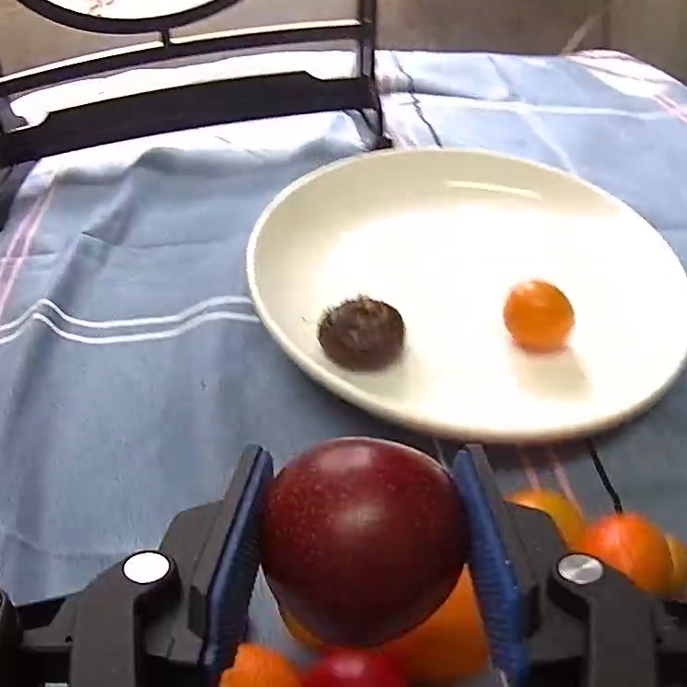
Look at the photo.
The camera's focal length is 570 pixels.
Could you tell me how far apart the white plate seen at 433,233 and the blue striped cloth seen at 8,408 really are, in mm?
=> Roughly 278 mm.
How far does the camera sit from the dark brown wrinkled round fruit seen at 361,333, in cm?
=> 26.9 cm or so.
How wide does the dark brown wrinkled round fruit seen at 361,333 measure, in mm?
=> The dark brown wrinkled round fruit seen at 361,333: about 42 mm.
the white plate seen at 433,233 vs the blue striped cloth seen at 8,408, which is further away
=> The white plate, by depth.
